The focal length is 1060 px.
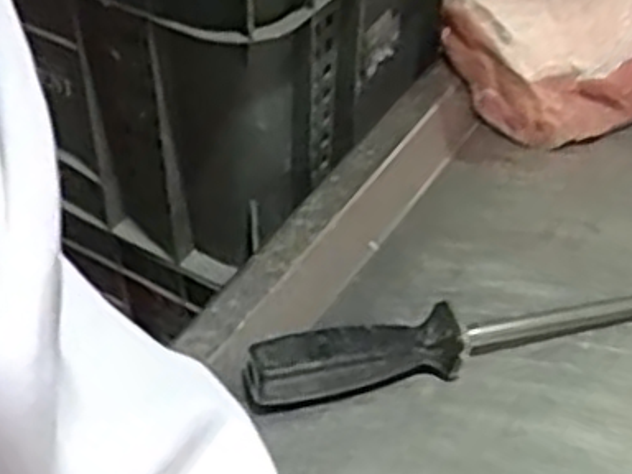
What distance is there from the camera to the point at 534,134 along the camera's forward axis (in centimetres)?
76.0

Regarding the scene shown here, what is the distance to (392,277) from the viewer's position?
656 mm

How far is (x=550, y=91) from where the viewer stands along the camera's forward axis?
0.752 m

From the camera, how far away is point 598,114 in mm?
766

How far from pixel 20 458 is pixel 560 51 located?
2.016 feet

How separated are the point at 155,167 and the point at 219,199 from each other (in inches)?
1.95

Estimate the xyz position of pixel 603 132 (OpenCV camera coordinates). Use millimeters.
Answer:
(209, -76, 782)

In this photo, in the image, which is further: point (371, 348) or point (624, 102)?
point (624, 102)

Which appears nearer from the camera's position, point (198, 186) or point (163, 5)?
point (163, 5)

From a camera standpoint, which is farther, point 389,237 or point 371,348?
point 389,237

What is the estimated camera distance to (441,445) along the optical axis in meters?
0.569

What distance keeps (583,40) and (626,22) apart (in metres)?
0.032

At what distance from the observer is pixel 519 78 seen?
74.2 cm

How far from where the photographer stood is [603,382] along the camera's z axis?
0.607m

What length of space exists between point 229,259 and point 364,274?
14.3 cm

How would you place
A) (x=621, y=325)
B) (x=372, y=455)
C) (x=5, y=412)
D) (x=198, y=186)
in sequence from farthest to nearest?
(x=198, y=186)
(x=621, y=325)
(x=372, y=455)
(x=5, y=412)

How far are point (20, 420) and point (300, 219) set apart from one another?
0.463 metres

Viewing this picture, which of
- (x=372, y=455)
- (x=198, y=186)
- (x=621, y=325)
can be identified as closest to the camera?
(x=372, y=455)

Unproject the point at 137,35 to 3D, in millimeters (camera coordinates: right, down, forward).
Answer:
(-109, -123, 644)

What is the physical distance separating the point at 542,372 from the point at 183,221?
0.275 meters

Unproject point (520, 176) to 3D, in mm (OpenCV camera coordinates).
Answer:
(144, -42, 750)

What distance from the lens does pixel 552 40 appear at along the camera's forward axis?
765mm

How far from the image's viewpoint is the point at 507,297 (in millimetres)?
644
